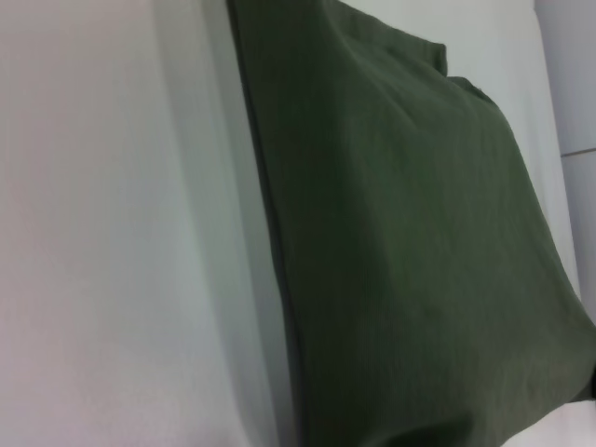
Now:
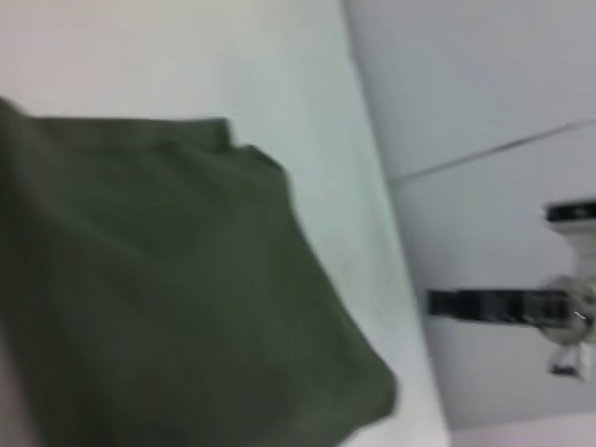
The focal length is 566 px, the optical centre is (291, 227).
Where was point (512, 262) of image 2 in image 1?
out of view
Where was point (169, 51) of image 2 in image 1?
out of view
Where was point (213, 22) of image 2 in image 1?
out of view
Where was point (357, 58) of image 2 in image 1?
[545, 17]
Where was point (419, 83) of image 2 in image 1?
out of view
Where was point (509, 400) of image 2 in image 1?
out of view
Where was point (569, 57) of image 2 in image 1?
out of view
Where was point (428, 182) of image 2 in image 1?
out of view
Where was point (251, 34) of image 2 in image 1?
out of view
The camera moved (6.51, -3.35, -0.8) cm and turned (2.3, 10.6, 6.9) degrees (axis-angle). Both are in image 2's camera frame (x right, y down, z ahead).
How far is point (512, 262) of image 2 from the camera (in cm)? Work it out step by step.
Match in image 1: out of view, so can't triangulate
Depth by eye: about 79.5 cm
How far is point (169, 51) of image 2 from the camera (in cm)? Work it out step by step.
Match in image 1: out of view, so can't triangulate
Depth by eye: about 38.0 cm
